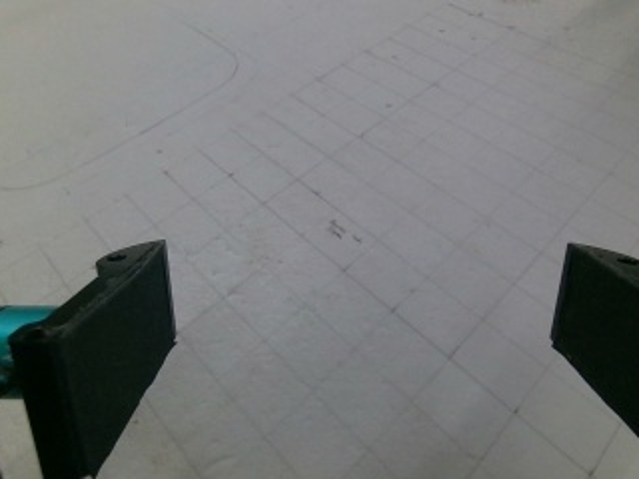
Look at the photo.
| sensor-to-spot at (x=206, y=324) distance | 154 millimetres |
| 3D dist the spot at (x=464, y=198) to the spot at (x=128, y=78) | 194 millimetres |
| farther from lens, the spot at (x=216, y=458) or the spot at (x=128, y=78) | The spot at (x=128, y=78) |
| farther item, the spot at (x=426, y=114) vs the spot at (x=464, y=198) | The spot at (x=426, y=114) |
| closer to camera (the spot at (x=218, y=198) vs the spot at (x=386, y=30)) | The spot at (x=218, y=198) |
| range the spot at (x=386, y=30) to the spot at (x=218, y=198) | 164 millimetres |
| the spot at (x=206, y=324) / the spot at (x=426, y=114) distance | 149 millimetres |
